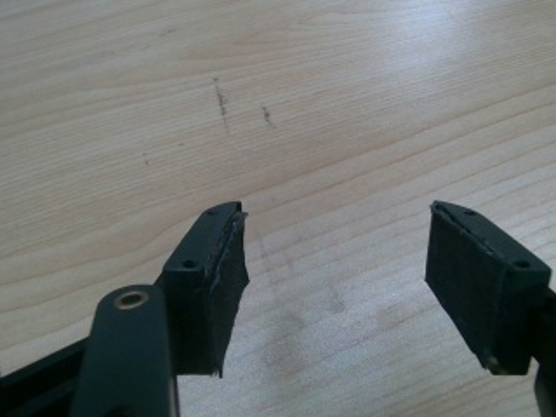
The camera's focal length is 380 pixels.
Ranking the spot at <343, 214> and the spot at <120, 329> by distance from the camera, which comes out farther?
The spot at <343, 214> is further.

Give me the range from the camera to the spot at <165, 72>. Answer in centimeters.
Its depth is about 22.1 centimeters.

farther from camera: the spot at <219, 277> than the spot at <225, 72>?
No

